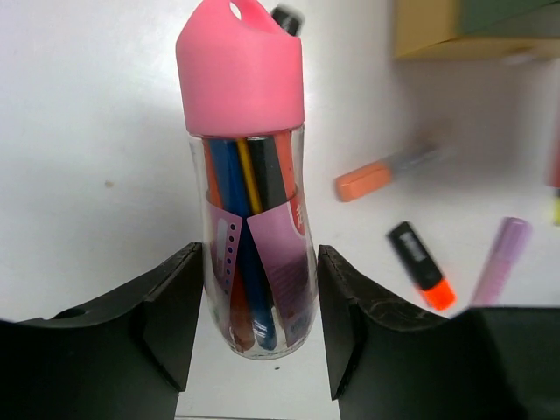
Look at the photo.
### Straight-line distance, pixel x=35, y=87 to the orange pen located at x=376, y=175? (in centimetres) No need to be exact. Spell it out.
Twenty-seven centimetres

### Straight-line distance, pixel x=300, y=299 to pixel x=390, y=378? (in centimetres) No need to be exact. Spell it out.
Eight centimetres

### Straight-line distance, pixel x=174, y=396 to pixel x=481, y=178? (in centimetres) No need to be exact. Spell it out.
Thirty-five centimetres

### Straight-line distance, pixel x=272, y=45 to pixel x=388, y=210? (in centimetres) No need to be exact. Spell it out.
Twenty-six centimetres

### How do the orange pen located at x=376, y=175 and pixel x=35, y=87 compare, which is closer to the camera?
Pixel x=35, y=87

